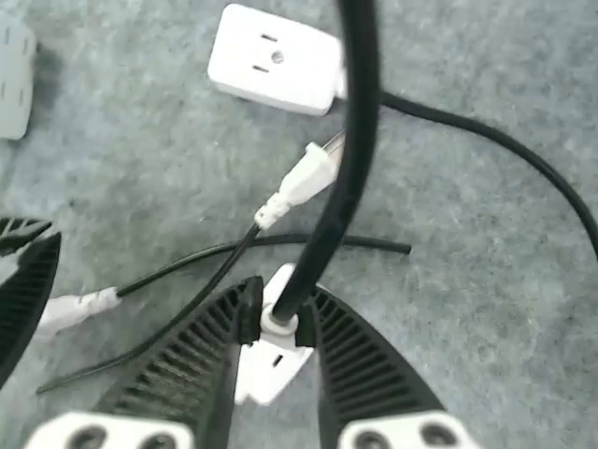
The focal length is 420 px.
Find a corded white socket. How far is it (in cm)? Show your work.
Pixel: (271, 60)
Edges: (214, 43), (338, 79)
Apparent size = √((338 − 214)² + (79 − 43)²) = 129 px
True size ≈ 4.9 cm
Distance from the camera = focal length × true size / apparent size = 420 × 4.9 / 129 = 16.0 cm
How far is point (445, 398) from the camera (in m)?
0.175
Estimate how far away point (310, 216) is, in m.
0.181
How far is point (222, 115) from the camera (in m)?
0.184
